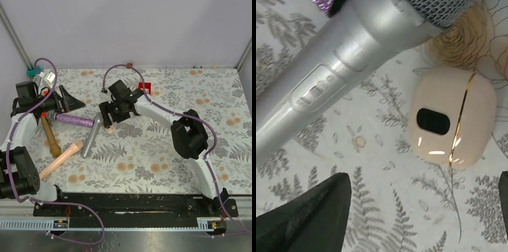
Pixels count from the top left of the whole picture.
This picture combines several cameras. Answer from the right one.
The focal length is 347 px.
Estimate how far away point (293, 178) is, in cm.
26.0
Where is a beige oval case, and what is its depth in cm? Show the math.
Pixel: (452, 118)
Edges: (440, 164), (463, 70)
Size in pixels = sqrt((463 - 440)^2 + (164 - 70)^2) = 97 px
Actual size: about 5.2 cm
Depth = focal length * actual size / size in pixels = 347 * 5.2 / 97 = 18.6 cm
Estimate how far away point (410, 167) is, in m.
0.221
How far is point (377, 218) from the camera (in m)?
0.244
